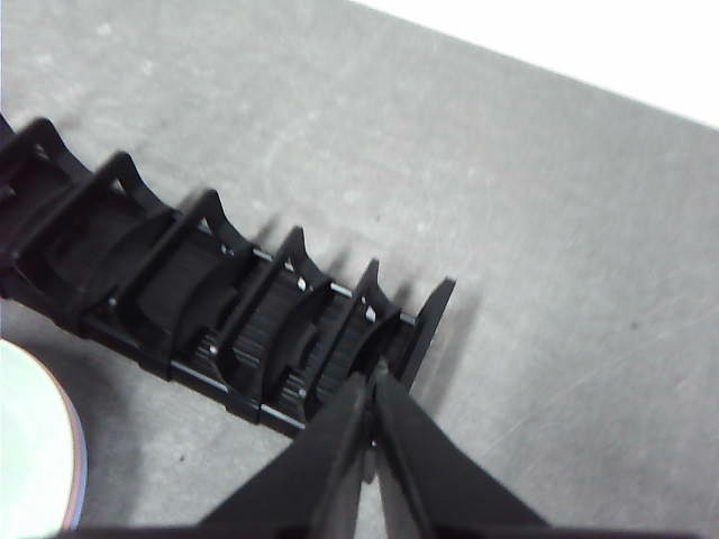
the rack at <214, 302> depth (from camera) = 37 centimeters
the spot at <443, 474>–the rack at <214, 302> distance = 31 centimeters
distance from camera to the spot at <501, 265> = 42 centimeters
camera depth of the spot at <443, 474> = 8 centimeters
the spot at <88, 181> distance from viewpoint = 36 centimeters
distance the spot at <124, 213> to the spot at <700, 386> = 46 centimeters
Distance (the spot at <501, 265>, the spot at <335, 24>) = 36 centimeters
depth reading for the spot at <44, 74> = 50 centimeters
